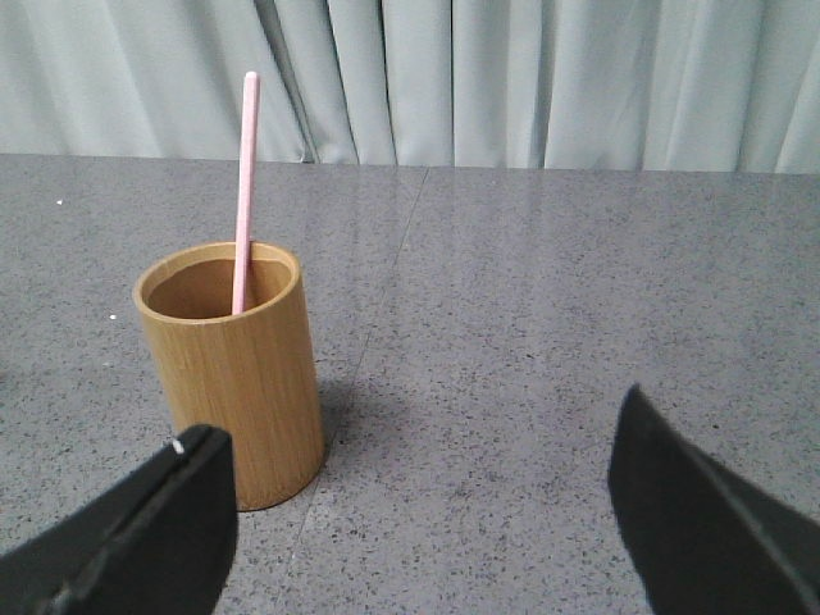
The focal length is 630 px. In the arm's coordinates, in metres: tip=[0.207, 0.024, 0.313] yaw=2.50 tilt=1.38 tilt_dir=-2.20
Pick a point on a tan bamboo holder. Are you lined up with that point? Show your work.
Tan bamboo holder: pixel (237, 374)
Spot straight below the gripper: below the image
Offset right in the image: about -0.094 m
Offset up in the image: about 0.157 m
Image right, in the arm's axes = (cos(yaw), sin(yaw)) = (cos(2.50), sin(2.50)) = (-0.801, 0.598)
Image up, in the arm's axes = (-sin(yaw), cos(yaw)) = (-0.598, -0.801)
Move = offset right * image right + offset up * image up = -0.094 * (-0.801, 0.598) + 0.157 * (-0.598, -0.801) = (-0.019, -0.182) m
New position = tip + move = (0.207, 0.024) + (-0.019, -0.182) = (0.188, -0.158) m
Distance to move = sqrt((-0.019)^2 + (-0.182)^2) = 0.183 m
Lined up (within 0.02 m)? 0.183 >= 0.02, so no
